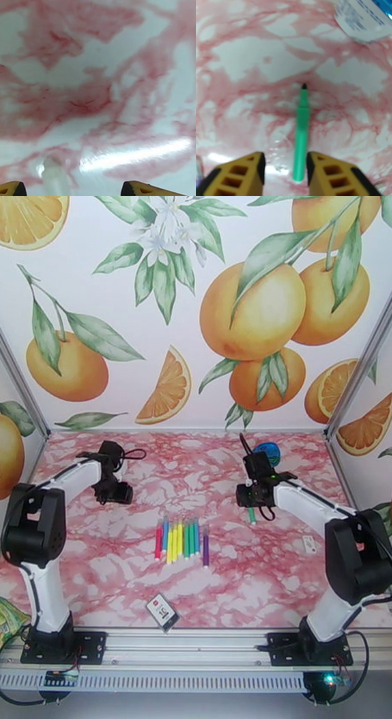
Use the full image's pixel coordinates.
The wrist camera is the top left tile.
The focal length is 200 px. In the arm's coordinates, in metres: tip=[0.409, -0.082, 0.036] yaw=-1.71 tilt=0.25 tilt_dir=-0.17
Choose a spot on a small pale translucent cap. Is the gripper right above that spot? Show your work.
Small pale translucent cap: pixel (57, 185)
Going straight down, the gripper lands at: (77, 160)
Offset right in the image ≈ -0.013 m
Offset up in the image ≈ -0.021 m
Image right, in the arm's axes = (cos(yaw), sin(yaw)) = (cos(-1.71), sin(-1.71)) = (-0.139, -0.990)
Image up, in the arm's axes = (-sin(yaw), cos(yaw)) = (0.990, -0.139)
Move = offset right * image right + offset up * image up = -0.013 * (-0.139, -0.990) + (-0.021) * (0.990, -0.139) = (-0.019, 0.016) m
Goal = tip + move = (0.409, -0.082) + (-0.019, 0.016) = (0.390, -0.066) m
Length of the move = sqrt((-0.019)^2 + 0.016^2) = 0.025 m
Lined up (within 0.02 m)? 0.025 >= 0.02, so no
